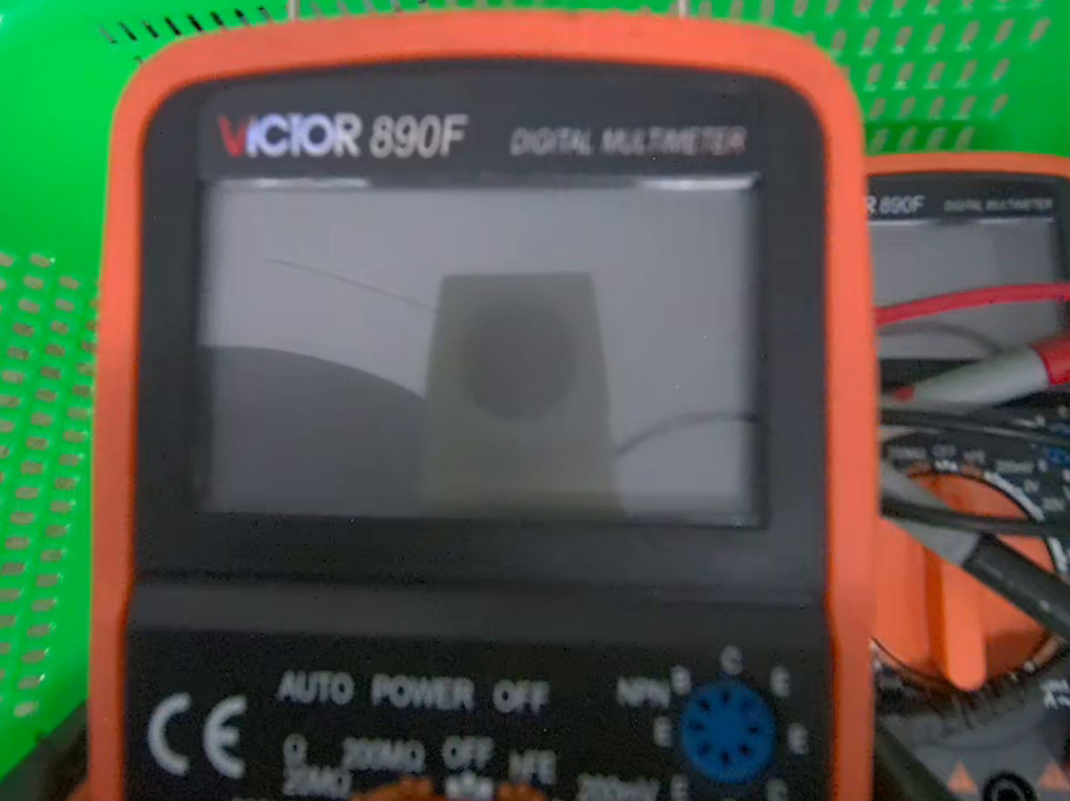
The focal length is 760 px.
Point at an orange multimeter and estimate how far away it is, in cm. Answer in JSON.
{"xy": [341, 670], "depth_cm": 6.4}
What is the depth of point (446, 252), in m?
0.068
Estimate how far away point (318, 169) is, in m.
0.070
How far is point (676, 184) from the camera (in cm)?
6.7
